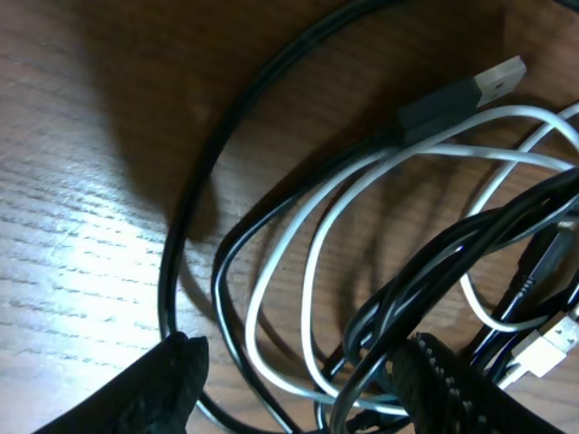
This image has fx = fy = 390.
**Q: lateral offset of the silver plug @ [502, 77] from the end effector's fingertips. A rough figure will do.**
6 centimetres to the right, approximately.

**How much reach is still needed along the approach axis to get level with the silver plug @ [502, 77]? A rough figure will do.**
Approximately 4 centimetres.

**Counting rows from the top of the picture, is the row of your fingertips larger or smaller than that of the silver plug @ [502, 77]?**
The row number is larger for the fingertips.

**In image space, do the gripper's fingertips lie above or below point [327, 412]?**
In the photo, the gripper's fingertips are above point [327, 412].

